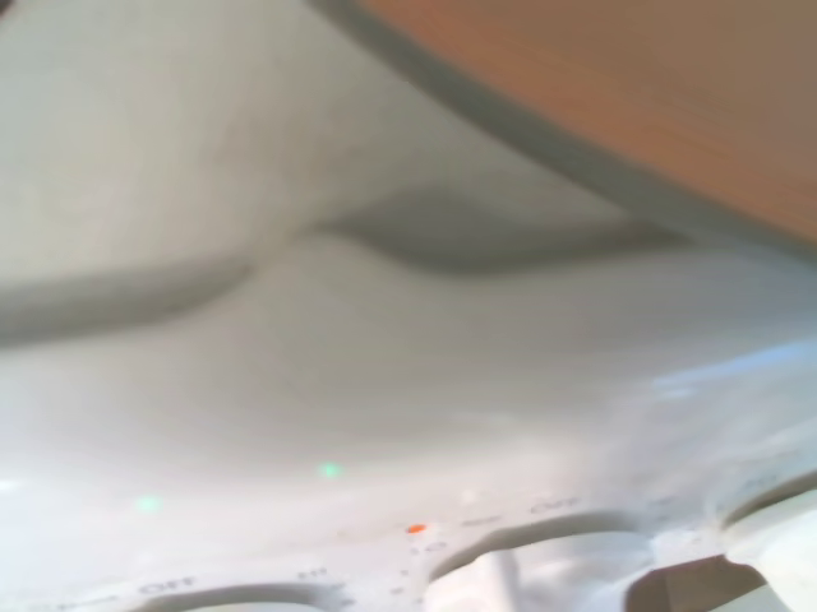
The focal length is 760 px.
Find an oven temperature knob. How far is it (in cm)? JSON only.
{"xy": [585, 573], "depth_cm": 14.8}
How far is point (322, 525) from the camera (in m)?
0.12
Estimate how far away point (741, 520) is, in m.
0.17
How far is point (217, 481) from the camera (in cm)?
10.7
